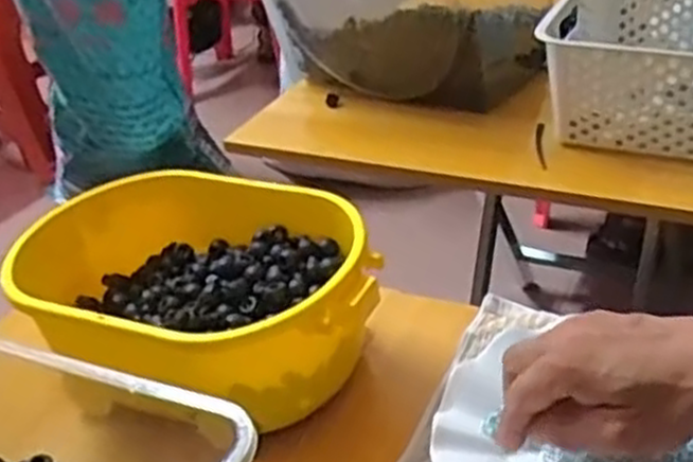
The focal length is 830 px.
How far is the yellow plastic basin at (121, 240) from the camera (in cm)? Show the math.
Edges: (0, 281), (379, 283)
Real span ≈ 25.4 cm
Apparent span = √((379 − 0)² + (283 − 281)²) = 379 px
Distance from the camera = focal length × real span ÷ apparent span = 830 × 25.4 ÷ 379 = 55.6 cm
